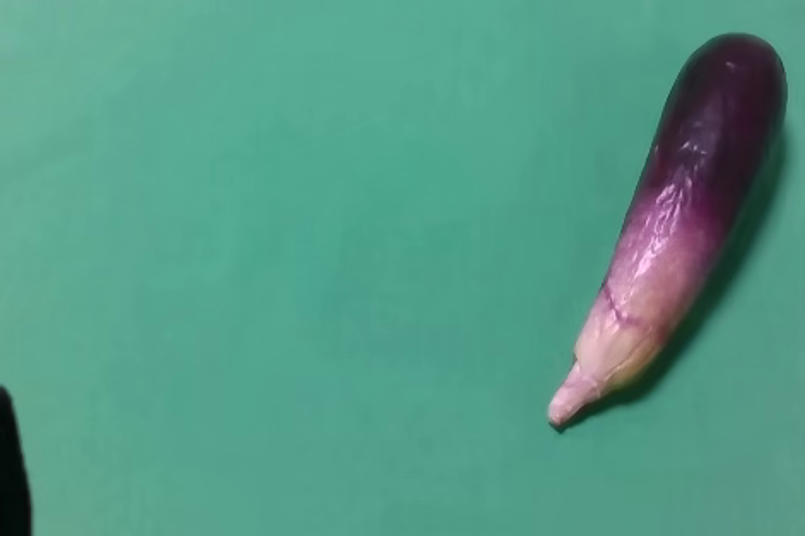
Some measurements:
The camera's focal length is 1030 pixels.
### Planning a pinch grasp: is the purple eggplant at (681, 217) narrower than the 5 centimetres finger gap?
yes

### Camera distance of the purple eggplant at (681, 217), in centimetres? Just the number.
35.7

